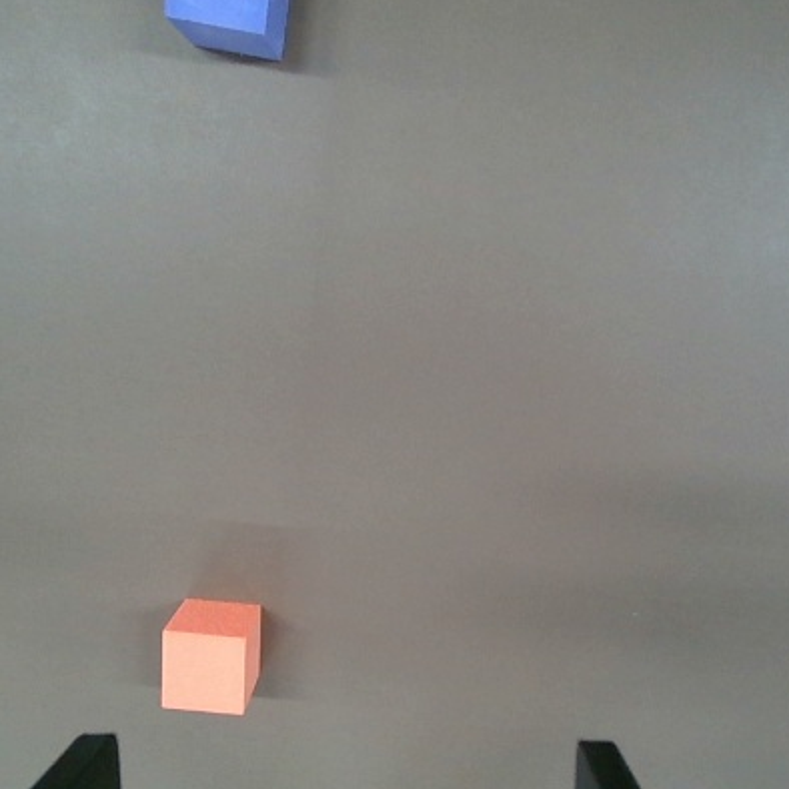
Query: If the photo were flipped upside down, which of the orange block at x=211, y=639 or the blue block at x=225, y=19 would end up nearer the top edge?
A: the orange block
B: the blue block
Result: A
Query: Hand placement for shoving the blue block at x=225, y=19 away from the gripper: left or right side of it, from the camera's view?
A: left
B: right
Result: B
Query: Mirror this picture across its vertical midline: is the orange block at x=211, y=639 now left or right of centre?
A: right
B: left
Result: A
